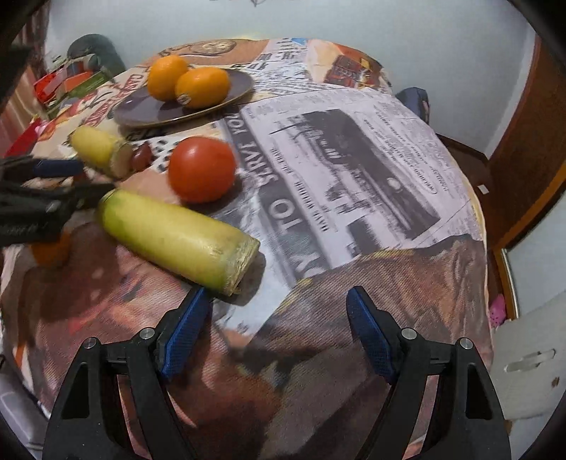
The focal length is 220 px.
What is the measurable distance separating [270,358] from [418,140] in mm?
272

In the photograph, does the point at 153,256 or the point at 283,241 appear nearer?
the point at 153,256

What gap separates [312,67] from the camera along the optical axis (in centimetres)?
30.3

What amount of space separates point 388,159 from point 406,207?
0.058 m

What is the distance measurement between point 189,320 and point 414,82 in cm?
162.9

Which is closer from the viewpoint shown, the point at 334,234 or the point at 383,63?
the point at 334,234

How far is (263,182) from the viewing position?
0.161m

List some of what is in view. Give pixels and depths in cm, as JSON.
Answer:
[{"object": "cloth", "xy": [353, 176], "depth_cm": 16.6}]

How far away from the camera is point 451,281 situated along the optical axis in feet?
0.393

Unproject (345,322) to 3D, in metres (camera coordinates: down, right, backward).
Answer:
(0.049, 0.038, -0.111)

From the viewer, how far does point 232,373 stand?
9.1cm

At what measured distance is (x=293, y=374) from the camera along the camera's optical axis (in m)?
0.096

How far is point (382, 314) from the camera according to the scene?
84mm

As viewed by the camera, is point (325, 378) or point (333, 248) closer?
point (325, 378)

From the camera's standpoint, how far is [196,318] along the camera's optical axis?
0.092m

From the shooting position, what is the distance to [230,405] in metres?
0.079

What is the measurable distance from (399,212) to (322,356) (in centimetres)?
11.7

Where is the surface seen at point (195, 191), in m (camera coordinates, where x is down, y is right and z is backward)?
(-0.027, -0.052, -0.131)
